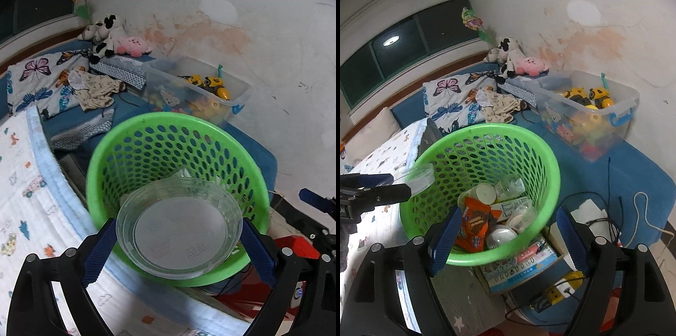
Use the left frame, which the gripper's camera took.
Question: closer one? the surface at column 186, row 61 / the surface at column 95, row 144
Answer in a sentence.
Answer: Looking at the surface at column 186, row 61 and the surface at column 95, row 144, what sits nearer the lens is the surface at column 95, row 144.

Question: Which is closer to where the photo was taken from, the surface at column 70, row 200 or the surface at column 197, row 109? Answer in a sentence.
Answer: From the camera's viewpoint, the closer of the surface at column 70, row 200 and the surface at column 197, row 109 is the surface at column 70, row 200.

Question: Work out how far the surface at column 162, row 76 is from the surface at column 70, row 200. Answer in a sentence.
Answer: The estimated distance from the surface at column 70, row 200 to the surface at column 162, row 76 is 56.8 centimetres.

